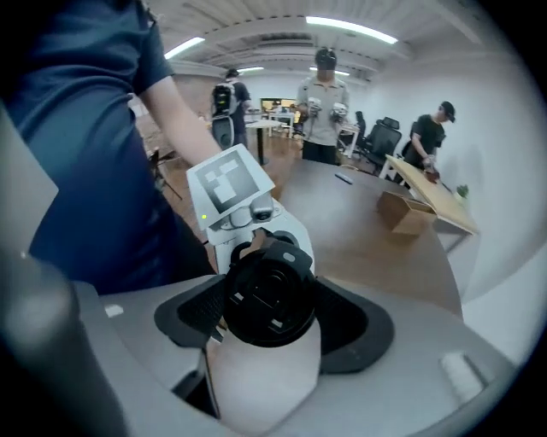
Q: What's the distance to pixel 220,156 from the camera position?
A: About 12.3 cm
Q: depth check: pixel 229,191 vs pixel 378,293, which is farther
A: Pixel 378,293
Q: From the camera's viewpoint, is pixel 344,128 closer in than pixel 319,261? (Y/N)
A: N
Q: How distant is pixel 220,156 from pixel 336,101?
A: About 112.1 cm
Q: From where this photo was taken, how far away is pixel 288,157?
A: About 272.6 cm
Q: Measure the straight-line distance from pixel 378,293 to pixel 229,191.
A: About 39.5 cm
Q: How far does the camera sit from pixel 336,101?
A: About 71.7 cm
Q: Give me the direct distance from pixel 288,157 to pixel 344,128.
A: About 150.2 cm
